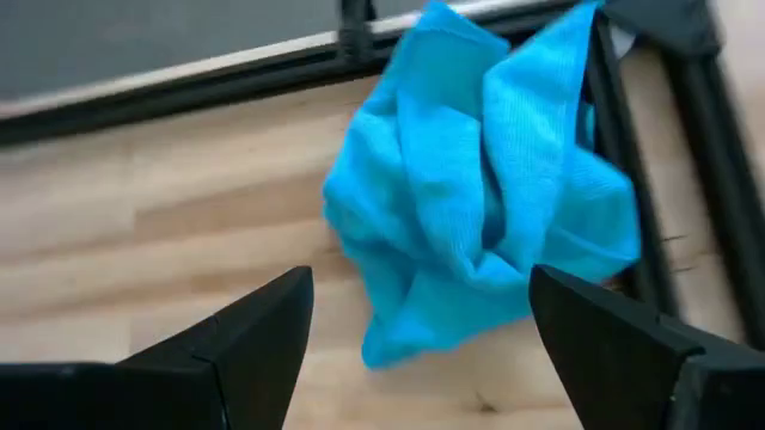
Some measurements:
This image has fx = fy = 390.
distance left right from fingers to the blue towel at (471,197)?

3.5 centimeters right.

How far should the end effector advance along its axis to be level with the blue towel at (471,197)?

10.9 centimeters.

